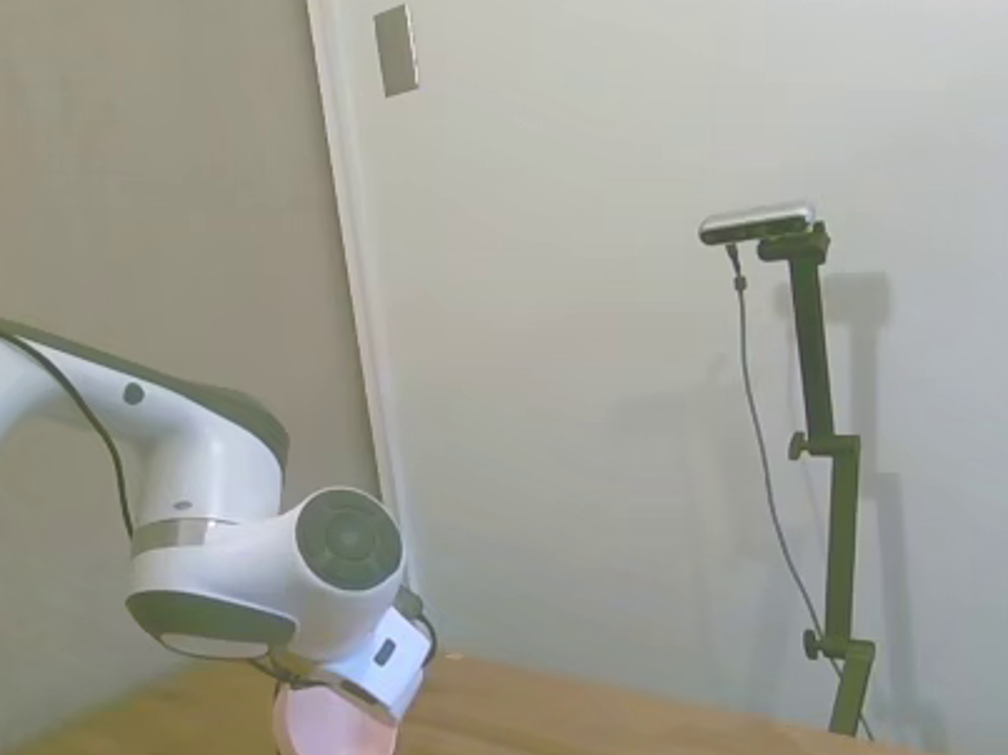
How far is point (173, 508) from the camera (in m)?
0.629
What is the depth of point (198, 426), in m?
0.647
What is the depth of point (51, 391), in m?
0.569
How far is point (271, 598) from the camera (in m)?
0.617
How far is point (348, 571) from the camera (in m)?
0.603
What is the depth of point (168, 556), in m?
0.615
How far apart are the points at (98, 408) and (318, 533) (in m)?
0.156
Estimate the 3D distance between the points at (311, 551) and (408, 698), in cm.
22.0
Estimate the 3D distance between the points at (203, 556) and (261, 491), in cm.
6.7
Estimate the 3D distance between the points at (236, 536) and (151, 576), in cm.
5.8
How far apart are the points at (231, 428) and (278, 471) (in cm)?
4.6
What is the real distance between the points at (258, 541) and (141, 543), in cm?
8.2
